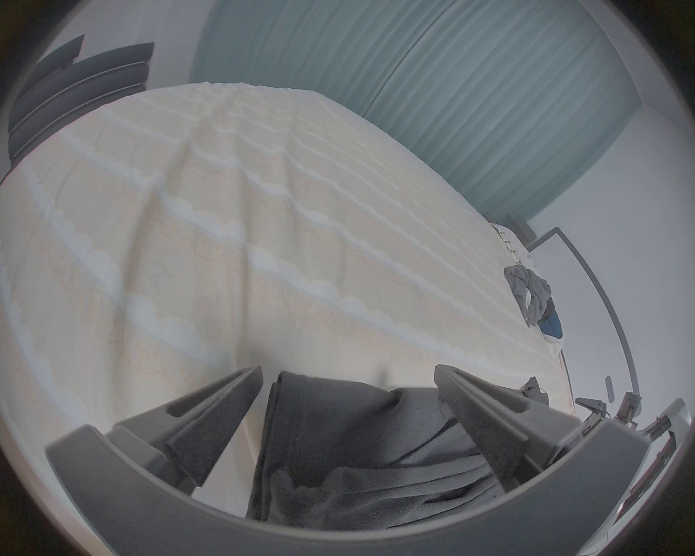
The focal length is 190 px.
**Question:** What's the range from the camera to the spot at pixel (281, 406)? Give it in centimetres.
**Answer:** 8.5

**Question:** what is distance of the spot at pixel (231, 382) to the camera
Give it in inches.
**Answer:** 2.6

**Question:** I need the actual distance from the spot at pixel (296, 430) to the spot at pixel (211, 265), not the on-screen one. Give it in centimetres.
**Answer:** 11.1

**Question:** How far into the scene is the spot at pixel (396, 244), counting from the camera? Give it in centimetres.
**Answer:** 23.4

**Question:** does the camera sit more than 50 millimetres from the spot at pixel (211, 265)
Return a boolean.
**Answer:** true

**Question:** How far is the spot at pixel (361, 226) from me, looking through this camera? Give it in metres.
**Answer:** 0.213

